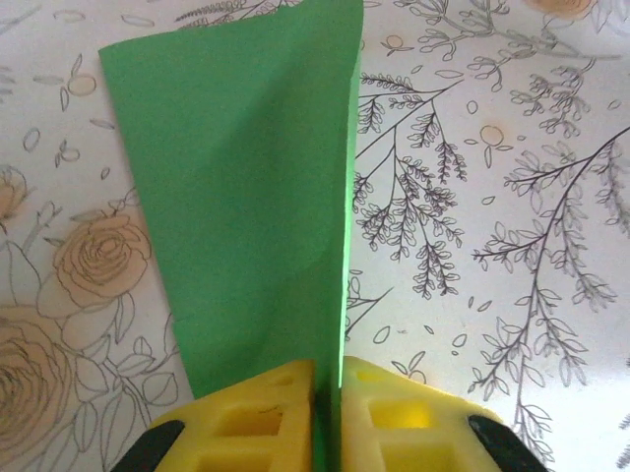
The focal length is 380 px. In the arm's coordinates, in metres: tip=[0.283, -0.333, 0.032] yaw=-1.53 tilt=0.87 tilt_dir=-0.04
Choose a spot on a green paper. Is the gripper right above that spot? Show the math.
Green paper: at (237, 112)
Spot straight below the gripper: (321, 380)
Gap right in the image ≈ -0.029 m
Gap up in the image ≈ 0.086 m
Image right, in the arm's axes = (cos(yaw), sin(yaw)) = (cos(-1.53), sin(-1.53)) = (0.041, -0.999)
Image up, in the arm's axes = (-sin(yaw), cos(yaw)) = (0.999, 0.041)
Move = gap right × image right + gap up × image up = -0.029 × (0.041, -0.999) + 0.086 × (0.999, 0.041) = (0.085, 0.032) m
Target = tip + move = (0.283, -0.333) + (0.085, 0.032) = (0.368, -0.301) m
Distance to move = √(0.085² + 0.032²) = 0.091 m
Lined up (within 0.02 m)? 0.091 ≥ 0.02, so no
